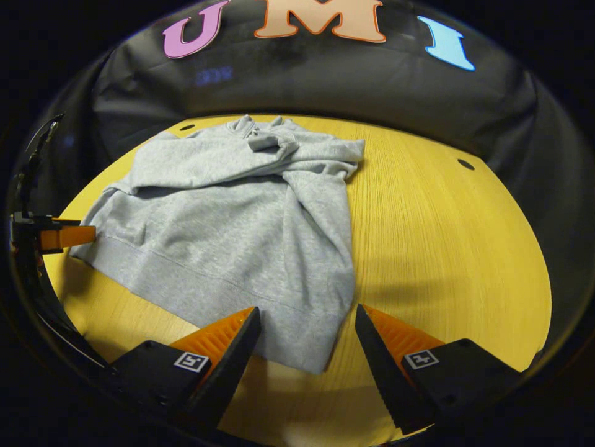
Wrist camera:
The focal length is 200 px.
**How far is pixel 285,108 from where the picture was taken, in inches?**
About 20.9 in

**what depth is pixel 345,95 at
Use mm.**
About 448 mm

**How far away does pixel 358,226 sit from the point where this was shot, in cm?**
About 21.0 cm

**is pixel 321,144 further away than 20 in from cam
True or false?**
False

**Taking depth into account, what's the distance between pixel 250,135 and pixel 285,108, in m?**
About 0.263 m

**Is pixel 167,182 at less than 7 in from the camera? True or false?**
False

